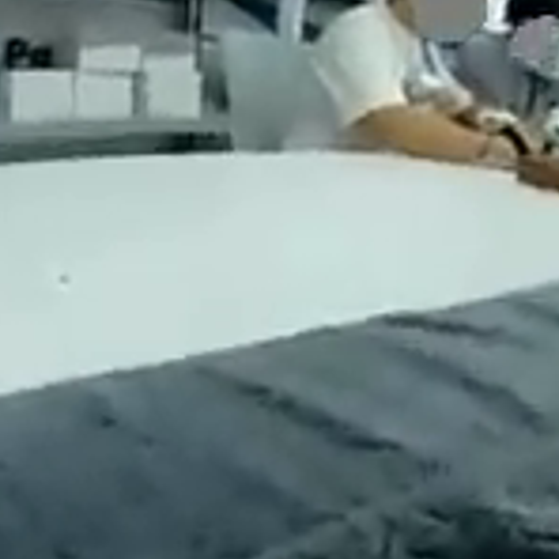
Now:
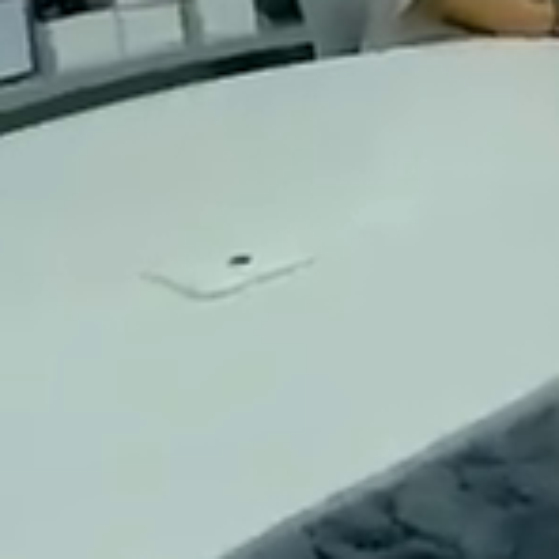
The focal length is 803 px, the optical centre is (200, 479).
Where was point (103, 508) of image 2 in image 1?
out of view
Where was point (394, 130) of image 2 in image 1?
[220, 217]
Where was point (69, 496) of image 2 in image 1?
out of view
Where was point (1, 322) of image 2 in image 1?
out of view
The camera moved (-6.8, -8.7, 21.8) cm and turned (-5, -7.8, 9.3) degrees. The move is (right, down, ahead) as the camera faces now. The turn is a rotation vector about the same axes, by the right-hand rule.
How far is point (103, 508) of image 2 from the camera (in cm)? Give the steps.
In image 1: out of view, so can't triangulate
Estimated depth ≈ 21.3 cm
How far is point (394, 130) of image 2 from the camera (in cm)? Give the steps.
In image 1: (220, 217)
Lens distortion: too large to triangulate
Estimated depth ≈ 55.0 cm
